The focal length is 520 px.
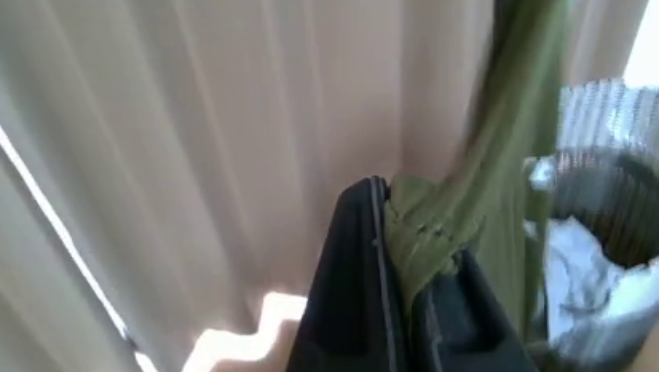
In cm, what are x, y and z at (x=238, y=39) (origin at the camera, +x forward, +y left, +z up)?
(75.2, 13.1, 21.1)

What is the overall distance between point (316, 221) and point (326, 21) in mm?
376

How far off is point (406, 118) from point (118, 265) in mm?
582

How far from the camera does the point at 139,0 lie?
651 millimetres

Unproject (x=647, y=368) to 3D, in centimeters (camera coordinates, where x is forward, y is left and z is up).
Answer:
(99.3, -63.5, -36.3)

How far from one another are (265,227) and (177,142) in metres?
0.283

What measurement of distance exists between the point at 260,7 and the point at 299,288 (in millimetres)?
611

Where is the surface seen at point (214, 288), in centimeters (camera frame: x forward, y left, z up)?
(98.6, 22.2, -19.3)

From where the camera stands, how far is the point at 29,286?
80.6cm

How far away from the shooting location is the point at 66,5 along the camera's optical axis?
0.635m

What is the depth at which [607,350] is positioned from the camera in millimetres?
837

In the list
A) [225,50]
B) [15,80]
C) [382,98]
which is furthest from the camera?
[382,98]

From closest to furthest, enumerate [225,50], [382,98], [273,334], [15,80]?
[15,80]
[225,50]
[382,98]
[273,334]

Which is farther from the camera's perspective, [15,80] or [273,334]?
[273,334]

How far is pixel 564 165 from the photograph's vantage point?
1.067 m

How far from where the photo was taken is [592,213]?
1.134 m

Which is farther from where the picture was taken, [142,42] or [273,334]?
[273,334]

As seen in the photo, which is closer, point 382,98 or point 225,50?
point 225,50

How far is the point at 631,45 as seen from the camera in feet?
4.180

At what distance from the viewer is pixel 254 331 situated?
3.618ft

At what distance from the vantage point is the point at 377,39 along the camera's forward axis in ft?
2.836

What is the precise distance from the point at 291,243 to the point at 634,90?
734 mm

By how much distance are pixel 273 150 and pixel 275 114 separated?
72 millimetres
